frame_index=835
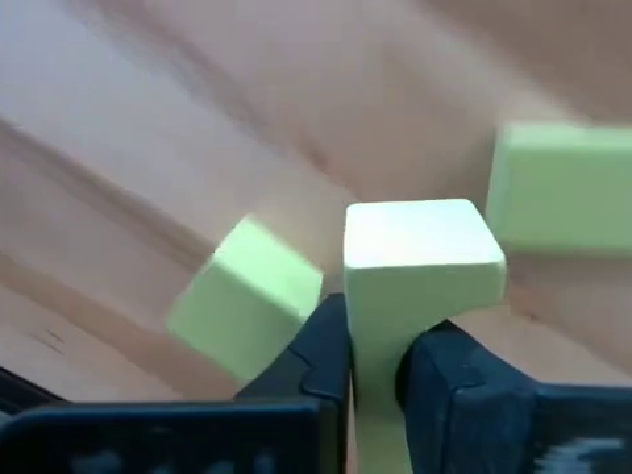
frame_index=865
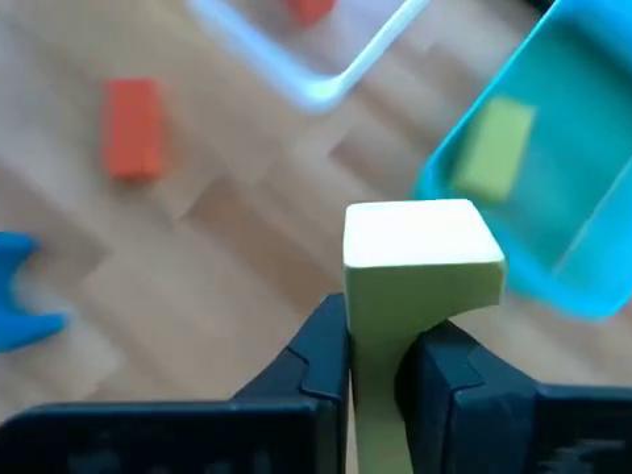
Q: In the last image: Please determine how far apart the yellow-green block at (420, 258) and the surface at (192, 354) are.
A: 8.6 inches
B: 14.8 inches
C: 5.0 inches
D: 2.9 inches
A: A
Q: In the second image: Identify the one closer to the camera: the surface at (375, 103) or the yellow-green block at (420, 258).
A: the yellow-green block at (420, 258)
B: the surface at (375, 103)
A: A
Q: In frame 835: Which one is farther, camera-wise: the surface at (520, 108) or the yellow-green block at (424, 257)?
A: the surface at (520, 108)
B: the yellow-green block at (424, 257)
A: A
